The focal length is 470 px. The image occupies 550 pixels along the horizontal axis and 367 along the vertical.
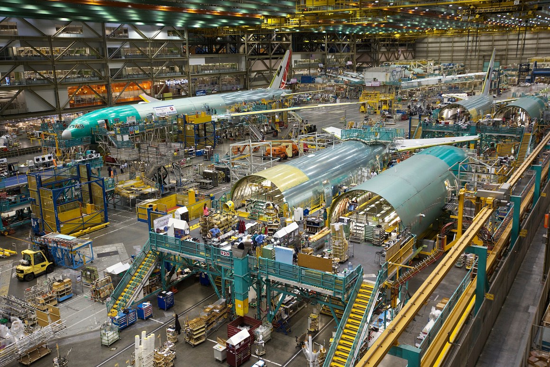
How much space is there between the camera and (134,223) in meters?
36.4

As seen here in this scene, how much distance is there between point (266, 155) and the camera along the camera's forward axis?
53156 mm

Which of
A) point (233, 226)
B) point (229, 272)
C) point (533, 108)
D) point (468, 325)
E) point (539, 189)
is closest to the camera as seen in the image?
point (468, 325)

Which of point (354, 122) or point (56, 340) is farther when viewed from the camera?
point (354, 122)

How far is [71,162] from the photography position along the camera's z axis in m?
37.7

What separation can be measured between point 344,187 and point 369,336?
55.0 ft

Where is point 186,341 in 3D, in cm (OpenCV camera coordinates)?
(-394, 703, 2102)

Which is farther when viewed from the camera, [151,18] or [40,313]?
[151,18]

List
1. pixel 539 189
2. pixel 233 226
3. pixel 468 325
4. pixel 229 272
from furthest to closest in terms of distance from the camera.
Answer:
pixel 539 189 → pixel 233 226 → pixel 229 272 → pixel 468 325

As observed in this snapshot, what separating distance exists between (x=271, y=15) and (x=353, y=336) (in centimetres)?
6053

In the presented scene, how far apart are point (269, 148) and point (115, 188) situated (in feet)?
65.2

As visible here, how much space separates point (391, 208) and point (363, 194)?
1856mm

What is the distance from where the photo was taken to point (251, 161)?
39594 mm

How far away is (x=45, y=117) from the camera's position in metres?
69.5

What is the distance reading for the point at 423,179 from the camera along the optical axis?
2859cm

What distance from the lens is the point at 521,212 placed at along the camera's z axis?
2789 cm

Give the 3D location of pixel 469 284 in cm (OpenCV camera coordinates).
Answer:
(904, 467, 2191)

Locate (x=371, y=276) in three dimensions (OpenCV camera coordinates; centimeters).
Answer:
(420, 403, 2055)

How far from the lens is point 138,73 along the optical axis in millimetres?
77062

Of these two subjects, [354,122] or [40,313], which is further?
[354,122]

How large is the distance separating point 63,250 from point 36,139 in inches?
1616

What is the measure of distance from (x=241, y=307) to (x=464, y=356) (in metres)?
9.41

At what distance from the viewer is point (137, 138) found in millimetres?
50156
